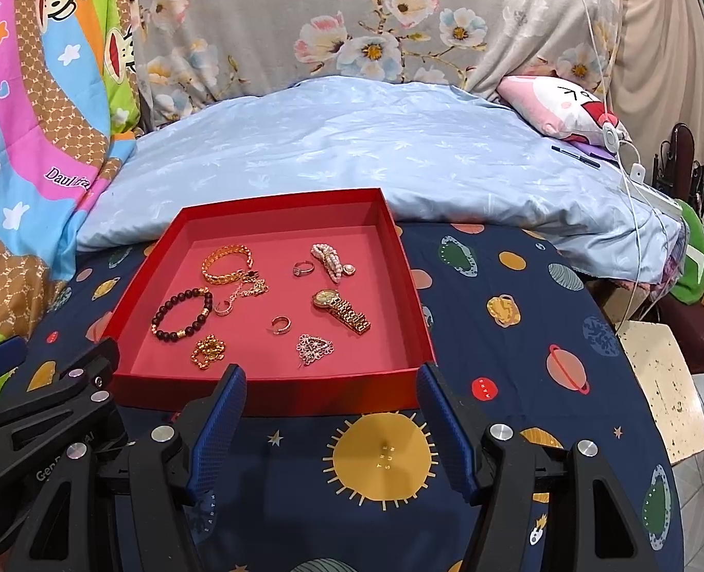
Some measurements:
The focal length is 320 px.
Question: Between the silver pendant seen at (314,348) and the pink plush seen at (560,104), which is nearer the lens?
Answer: silver pendant

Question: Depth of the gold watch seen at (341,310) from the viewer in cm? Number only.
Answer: 25.9

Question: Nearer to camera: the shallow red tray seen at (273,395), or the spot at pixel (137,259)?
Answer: shallow red tray seen at (273,395)

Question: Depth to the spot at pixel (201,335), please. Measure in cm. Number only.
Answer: 25.1

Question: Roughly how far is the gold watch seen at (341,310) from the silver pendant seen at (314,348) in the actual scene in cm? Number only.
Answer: 4.0

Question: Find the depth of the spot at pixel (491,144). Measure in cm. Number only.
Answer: 57.0

